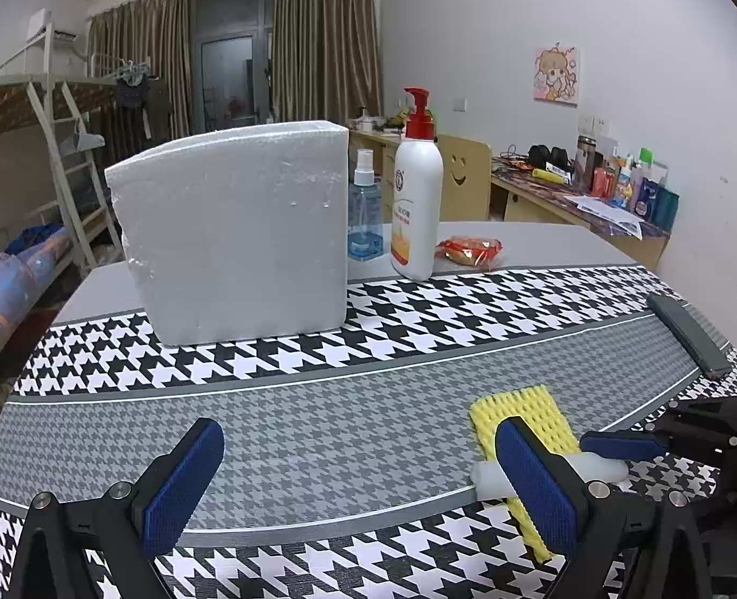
Which one is less deep in the scene, the blue spray bottle or pixel (614, 453)? -> Pixel (614, 453) is the nearer one.
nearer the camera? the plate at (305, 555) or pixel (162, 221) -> I'd need a view that shows the plate, and this one doesn't.
Give the pixel coordinates of the red snack packet. -> (471, 250)
What distance is there between pixel (450, 576) and the white styrofoam box at (238, 230)? Give it in cm. -> Roughly 24.1 centimetres.
Give the pixel coordinates of a white pump bottle. -> (416, 192)
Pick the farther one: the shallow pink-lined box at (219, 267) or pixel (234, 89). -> I don't see the shallow pink-lined box anywhere in the frame.
Pixel (130, 494) — depth? Give it in cm. -> I'd estimate 5.5 centimetres.
